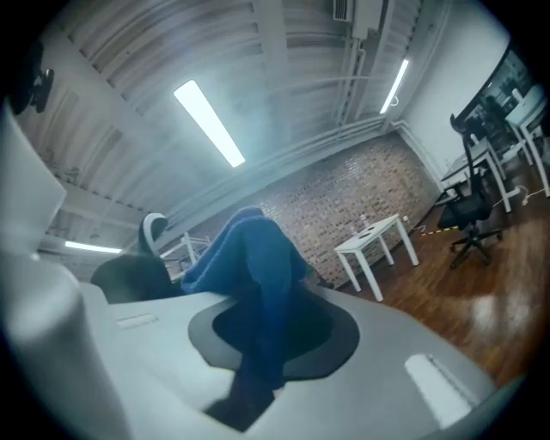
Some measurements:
Query: Find out if the spot at [226, 143] is farther than 2 feet from the camera
Result: Yes
Query: Kindly provide the distance between the spot at [339, 186] and the spot at [301, 224].
Result: ~3.5 feet
Query: please estimate depth for the spot at [241, 192]
Result: ~8.0 feet
